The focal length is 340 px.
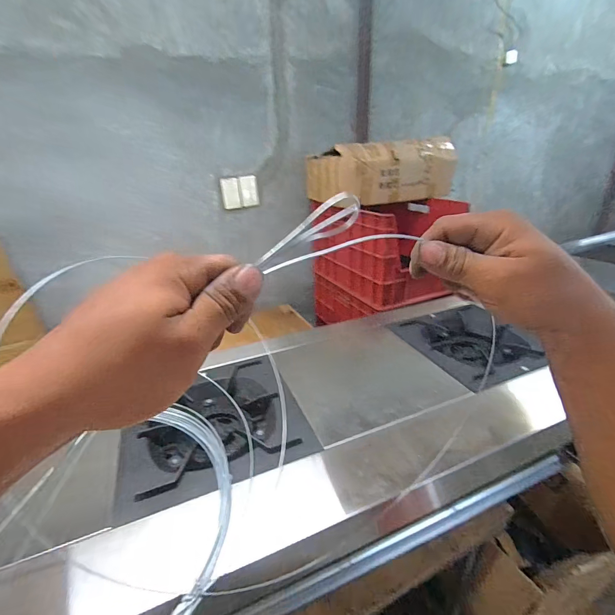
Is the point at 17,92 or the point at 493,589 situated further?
the point at 17,92

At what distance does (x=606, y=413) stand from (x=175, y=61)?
1466 mm

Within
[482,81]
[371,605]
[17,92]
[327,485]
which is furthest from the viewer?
[482,81]

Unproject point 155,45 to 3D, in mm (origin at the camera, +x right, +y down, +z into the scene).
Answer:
(-505, -873, 1125)

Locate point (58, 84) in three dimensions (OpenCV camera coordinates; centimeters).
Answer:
(-79.5, -71.0, 107.6)

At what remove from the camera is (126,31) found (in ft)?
3.549

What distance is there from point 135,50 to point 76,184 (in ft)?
1.618

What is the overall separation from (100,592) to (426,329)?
0.766 m

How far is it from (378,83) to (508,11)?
0.711m

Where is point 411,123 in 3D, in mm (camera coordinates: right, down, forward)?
(494, -878, 1611)

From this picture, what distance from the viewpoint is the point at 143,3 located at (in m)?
1.065

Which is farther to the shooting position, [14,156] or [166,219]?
[166,219]

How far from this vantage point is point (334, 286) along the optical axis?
150.0 cm

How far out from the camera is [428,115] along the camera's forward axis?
1.653 metres

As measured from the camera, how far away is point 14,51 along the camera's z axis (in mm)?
998

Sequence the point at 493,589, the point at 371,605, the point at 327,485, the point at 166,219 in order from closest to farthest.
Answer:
the point at 327,485, the point at 371,605, the point at 493,589, the point at 166,219

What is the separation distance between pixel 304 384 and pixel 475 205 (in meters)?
1.961

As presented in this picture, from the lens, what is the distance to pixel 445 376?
671mm

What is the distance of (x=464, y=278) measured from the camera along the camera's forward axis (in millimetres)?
227

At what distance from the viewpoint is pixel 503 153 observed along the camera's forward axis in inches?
75.03

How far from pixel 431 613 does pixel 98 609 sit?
1141 millimetres

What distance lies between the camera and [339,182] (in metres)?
1.186

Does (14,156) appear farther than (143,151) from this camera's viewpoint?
No
